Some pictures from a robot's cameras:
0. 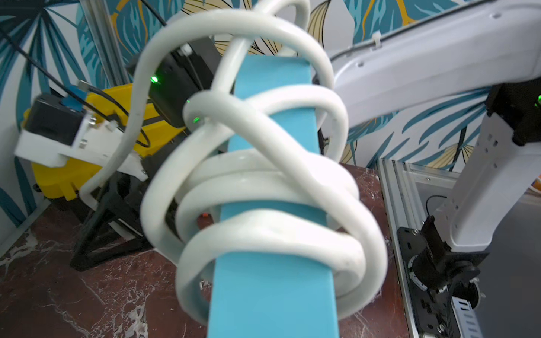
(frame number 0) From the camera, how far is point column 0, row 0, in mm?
Roughly 408 millimeters
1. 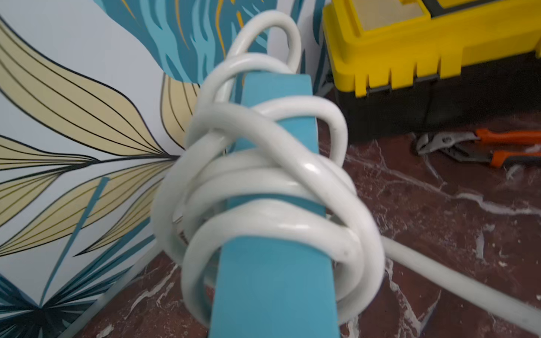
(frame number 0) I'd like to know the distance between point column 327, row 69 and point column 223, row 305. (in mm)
Roughly 90 millimeters
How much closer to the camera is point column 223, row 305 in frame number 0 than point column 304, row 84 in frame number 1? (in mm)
40 millimeters
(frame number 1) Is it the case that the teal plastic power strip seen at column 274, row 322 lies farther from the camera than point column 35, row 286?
No
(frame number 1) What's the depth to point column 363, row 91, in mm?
Roughly 319 millimeters
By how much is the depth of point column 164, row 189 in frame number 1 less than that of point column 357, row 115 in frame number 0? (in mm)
152 millimeters
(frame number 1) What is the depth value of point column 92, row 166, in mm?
Roughly 335 millimeters
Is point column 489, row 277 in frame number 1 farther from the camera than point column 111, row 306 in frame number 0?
No
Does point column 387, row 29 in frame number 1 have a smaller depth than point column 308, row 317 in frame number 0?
No
